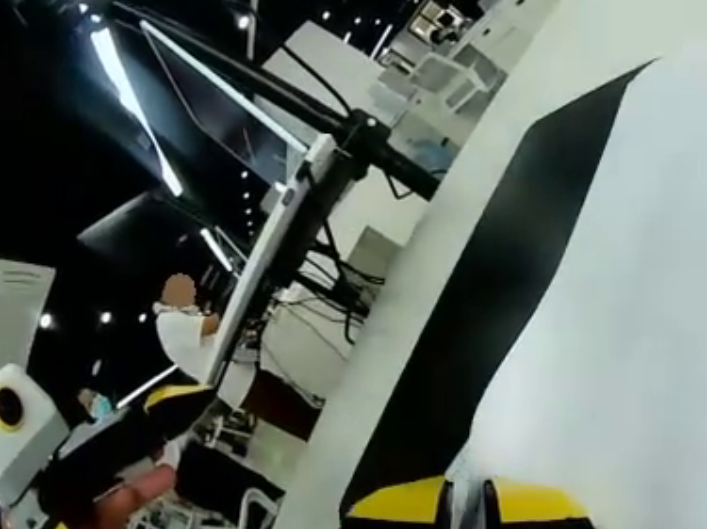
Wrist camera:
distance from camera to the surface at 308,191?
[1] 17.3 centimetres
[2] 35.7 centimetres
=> [2]
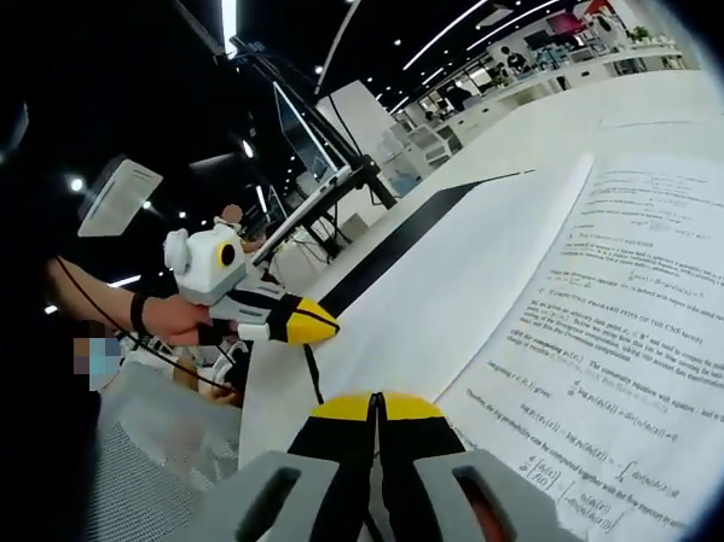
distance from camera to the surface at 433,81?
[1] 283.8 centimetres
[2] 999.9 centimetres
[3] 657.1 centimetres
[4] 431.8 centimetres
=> [4]
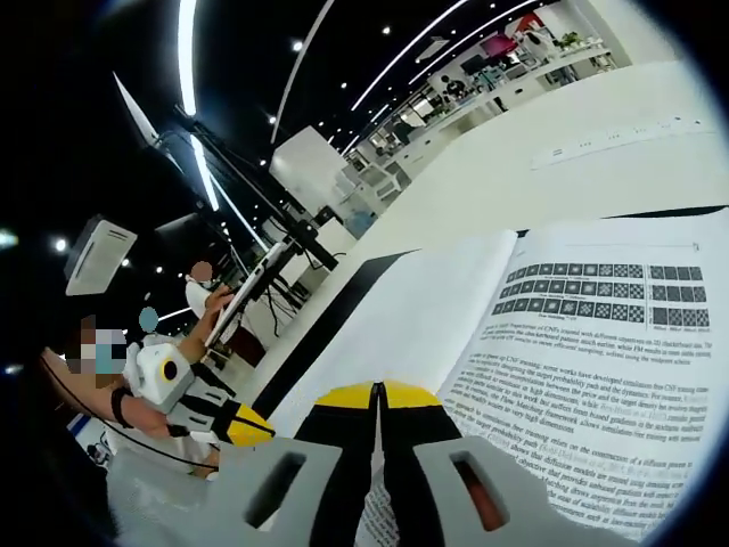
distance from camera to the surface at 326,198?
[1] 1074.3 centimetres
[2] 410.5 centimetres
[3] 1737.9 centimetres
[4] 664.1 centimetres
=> [2]
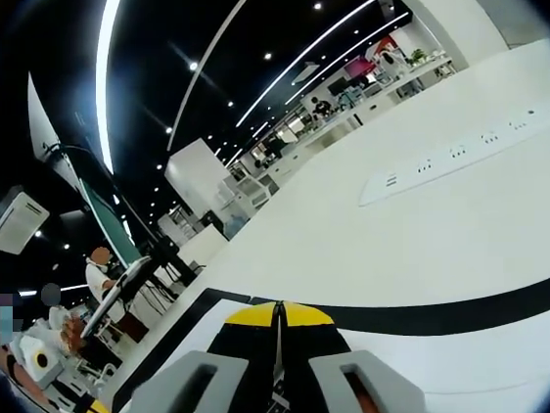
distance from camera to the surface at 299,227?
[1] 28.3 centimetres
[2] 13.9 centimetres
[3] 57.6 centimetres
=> [1]
